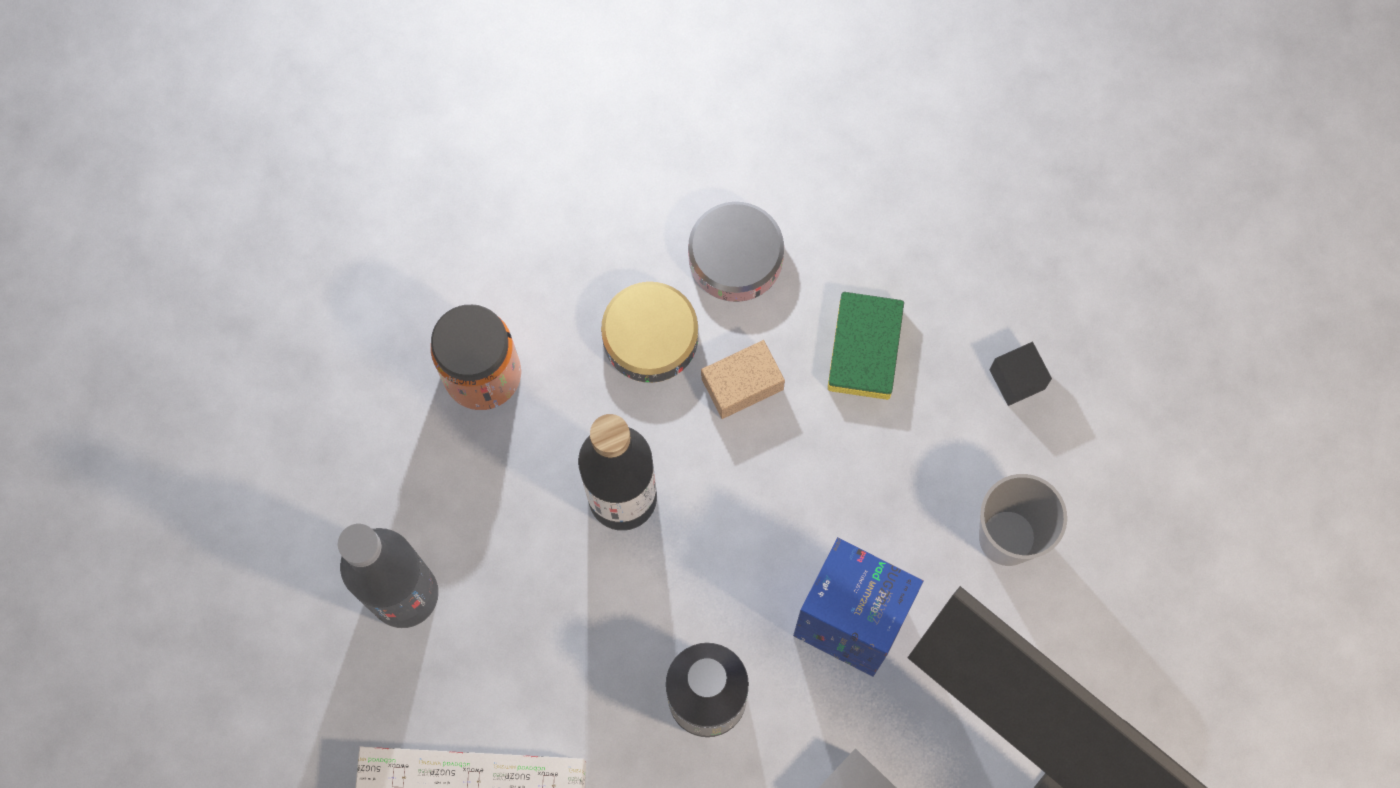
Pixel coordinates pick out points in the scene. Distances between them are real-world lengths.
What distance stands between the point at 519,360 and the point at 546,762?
353 millimetres

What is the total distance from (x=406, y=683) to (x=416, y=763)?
0.08 metres

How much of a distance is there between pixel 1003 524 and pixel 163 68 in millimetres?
871

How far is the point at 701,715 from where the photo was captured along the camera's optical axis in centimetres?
158.0

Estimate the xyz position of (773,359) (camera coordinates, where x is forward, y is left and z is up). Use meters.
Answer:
(1.730, -0.064, 0.030)

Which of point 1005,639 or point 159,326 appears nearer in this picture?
point 1005,639

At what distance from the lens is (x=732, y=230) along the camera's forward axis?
1.76m

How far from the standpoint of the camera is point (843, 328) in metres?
1.75

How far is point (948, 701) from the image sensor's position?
66.41 inches

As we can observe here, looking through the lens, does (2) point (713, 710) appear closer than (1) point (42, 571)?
Yes

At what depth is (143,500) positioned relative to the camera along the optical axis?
1736mm

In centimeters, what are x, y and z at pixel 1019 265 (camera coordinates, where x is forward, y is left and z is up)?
(178.7, -28.6, 11.5)

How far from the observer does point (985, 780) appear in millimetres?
1670

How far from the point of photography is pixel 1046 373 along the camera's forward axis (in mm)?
1723

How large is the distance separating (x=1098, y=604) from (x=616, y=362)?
464 mm

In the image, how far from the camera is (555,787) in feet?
5.35

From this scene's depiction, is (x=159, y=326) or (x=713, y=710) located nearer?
(x=713, y=710)
